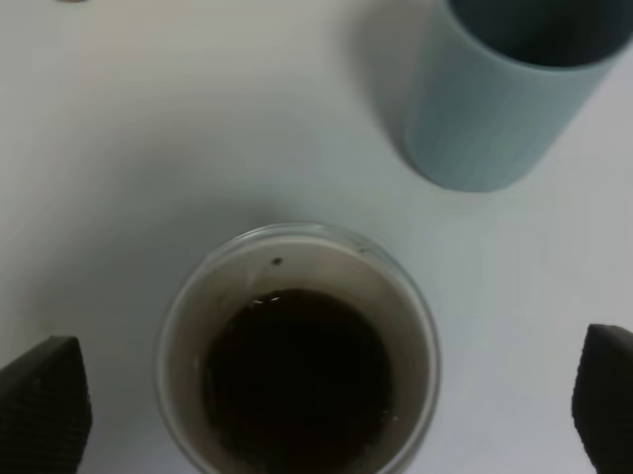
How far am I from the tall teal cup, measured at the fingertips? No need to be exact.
98 millimetres
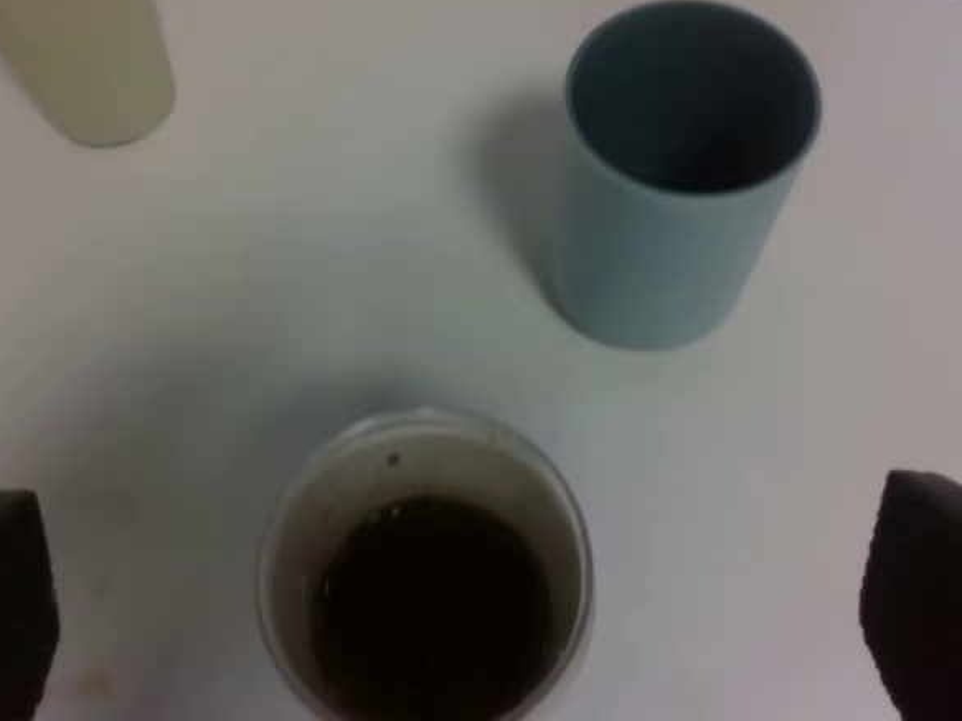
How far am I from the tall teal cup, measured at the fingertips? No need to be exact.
229 millimetres
